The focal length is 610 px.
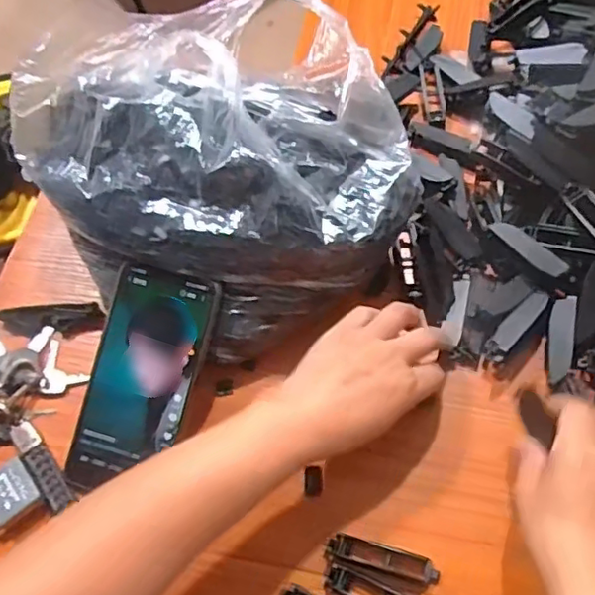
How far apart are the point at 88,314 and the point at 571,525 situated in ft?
1.28

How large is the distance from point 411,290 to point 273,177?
0.16m

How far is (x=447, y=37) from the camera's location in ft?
2.03

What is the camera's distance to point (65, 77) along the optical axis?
0.47 meters

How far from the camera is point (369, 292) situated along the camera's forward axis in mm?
500

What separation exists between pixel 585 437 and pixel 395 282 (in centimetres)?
20.5

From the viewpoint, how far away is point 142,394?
0.44 meters

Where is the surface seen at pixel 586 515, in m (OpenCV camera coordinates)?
(0.159, 0.120, 0.320)

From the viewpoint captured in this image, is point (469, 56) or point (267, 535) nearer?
point (267, 535)

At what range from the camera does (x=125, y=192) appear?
1.441 ft

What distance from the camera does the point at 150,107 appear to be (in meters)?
0.43

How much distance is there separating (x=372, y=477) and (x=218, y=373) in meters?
0.14

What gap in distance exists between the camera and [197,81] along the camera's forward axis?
497 mm

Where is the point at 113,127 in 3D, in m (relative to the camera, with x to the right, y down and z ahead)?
(-0.131, -0.122, 0.447)

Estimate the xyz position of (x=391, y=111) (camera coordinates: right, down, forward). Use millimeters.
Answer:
(71, -138, 447)

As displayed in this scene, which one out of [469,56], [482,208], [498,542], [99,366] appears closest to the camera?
[498,542]

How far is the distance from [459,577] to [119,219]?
34.2 cm

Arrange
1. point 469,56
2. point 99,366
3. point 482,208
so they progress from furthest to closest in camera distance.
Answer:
1. point 469,56
2. point 482,208
3. point 99,366

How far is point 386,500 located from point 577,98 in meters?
0.32

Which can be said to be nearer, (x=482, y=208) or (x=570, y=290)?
(x=570, y=290)

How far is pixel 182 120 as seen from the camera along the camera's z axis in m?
0.42

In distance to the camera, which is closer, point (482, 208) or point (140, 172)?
point (140, 172)

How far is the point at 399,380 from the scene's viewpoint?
0.38 metres
